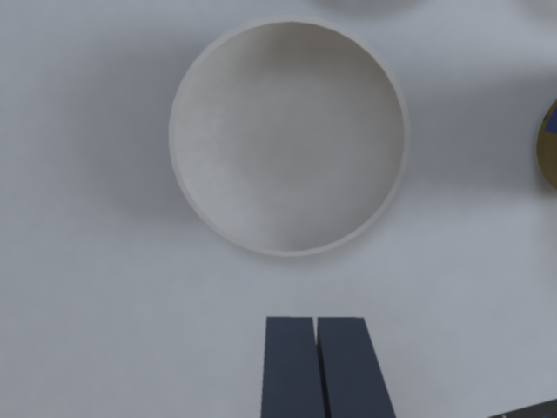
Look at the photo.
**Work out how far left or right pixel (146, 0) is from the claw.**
8.1 centimetres left

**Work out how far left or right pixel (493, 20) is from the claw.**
10.1 centimetres right

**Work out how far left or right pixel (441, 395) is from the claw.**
10.9 centimetres right

